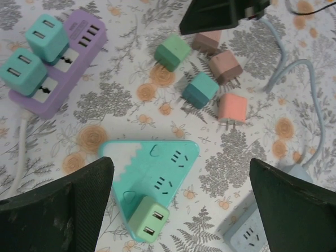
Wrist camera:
To bring the tool in line with the purple power strip at (62, 82), nudge it left.
To line up with the teal triangular socket at (152, 167), the gripper must shift left.
The lateral shift required before the jaws line up with the light green plug at (148, 219) is 34mm to the left.
Ignoring sideways offset, the teal triangular socket at (152, 167) is ahead of the fingertips along the approach axis by 70mm.
In the pointing direction, the distance still to close between the jaws and the purple power strip at (62, 82) is 153mm.
